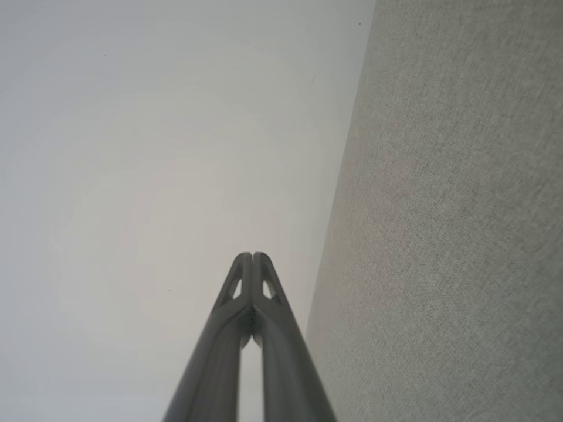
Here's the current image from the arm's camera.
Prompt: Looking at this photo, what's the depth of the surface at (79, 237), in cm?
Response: approximately 52.8 centimetres

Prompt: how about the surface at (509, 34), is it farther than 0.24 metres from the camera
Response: no

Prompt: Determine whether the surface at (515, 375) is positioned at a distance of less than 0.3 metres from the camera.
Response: yes

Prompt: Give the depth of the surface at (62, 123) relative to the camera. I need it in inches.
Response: approximately 17.0 inches

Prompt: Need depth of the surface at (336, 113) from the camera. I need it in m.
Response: approximately 0.534 metres

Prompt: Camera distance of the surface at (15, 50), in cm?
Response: approximately 37.0 centimetres

